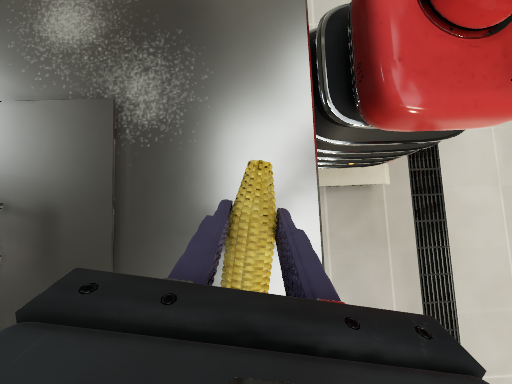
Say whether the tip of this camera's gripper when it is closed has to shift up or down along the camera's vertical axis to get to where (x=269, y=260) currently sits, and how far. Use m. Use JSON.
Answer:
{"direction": "down", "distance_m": 0.036}

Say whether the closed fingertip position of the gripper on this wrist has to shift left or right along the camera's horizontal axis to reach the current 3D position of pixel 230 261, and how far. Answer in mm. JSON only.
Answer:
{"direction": "left", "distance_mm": 19}

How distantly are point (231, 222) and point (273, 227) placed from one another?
0.037m

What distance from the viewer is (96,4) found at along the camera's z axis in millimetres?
282

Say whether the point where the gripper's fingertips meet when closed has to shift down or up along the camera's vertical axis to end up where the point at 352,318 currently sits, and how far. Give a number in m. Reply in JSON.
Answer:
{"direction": "down", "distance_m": 0.019}

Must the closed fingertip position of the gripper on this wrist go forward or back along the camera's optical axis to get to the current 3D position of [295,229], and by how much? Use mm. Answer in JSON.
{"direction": "back", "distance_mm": 48}

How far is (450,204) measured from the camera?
1.168m

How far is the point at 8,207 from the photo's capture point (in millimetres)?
255

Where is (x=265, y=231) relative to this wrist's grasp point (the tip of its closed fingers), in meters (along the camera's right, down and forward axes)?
(0.011, 0.010, -0.029)

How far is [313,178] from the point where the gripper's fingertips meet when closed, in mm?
105

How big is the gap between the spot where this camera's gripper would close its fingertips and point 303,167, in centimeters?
10.4

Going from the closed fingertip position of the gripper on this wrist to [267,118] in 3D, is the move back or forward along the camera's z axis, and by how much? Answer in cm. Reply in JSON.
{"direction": "forward", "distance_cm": 6.7}

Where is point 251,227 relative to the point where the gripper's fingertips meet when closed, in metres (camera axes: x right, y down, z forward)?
(-0.001, 0.006, -0.033)

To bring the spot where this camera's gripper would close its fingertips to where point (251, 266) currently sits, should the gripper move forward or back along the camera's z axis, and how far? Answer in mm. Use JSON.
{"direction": "back", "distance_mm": 35}

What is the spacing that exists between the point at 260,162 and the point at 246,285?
104mm

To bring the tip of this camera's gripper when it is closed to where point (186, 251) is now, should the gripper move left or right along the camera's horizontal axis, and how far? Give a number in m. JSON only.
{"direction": "left", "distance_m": 0.033}

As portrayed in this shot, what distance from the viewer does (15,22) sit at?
0.279m

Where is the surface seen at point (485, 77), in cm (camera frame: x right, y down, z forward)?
(36.6, -18.3, 33.8)

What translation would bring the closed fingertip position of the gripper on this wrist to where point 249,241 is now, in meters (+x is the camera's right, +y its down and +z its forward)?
(-0.003, 0.018, -0.033)

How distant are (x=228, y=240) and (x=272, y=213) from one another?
45 mm
